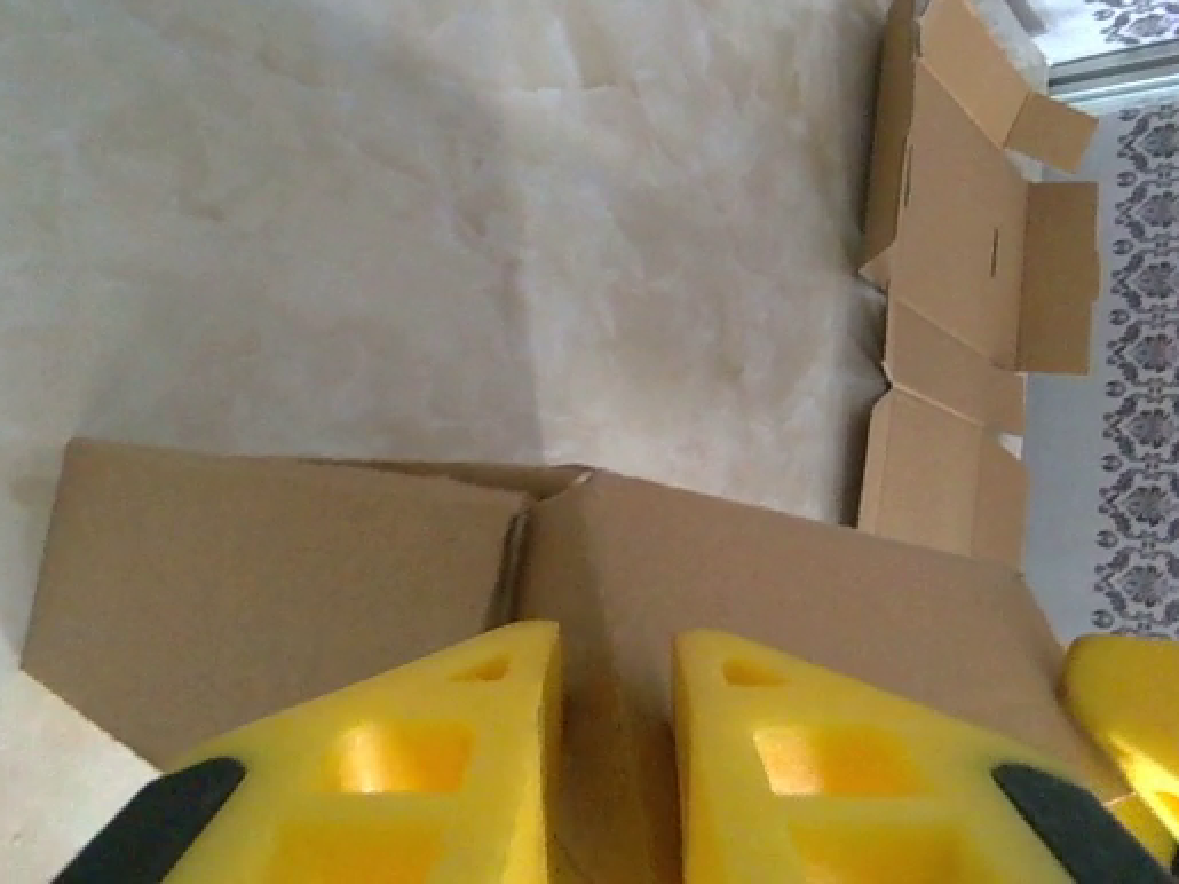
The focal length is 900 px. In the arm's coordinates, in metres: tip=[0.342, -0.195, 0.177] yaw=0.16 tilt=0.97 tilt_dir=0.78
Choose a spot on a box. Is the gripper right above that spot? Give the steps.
Box: pixel (218, 592)
Spot straight below the gripper: (409, 615)
Gap right in the picture ≈ 0.000 m
Gap up in the picture ≈ -0.005 m (measured in the arm's xy plane; from this camera angle, the point appears above the landing spot)
Picture right, in the arm's axes = (cos(yaw), sin(yaw)) = (cos(0.16), sin(0.16)) = (0.987, 0.159)
Picture up, in the arm's axes = (-sin(yaw), cos(yaw)) = (-0.159, 0.987)
Move = gap right · picture right + gap up · picture up = 0.000 · (0.987, 0.159) + (-0.005) · (-0.159, 0.987) = (0.001, -0.005) m
New position = tip + move = (0.342, -0.195) + (0.001, -0.005) = (0.343, -0.200) m
Length of the move = √(0.001² + (-0.005)²) = 0.005 m
Lined up (within 0.02 m)? 0.005 < 0.02, so yes
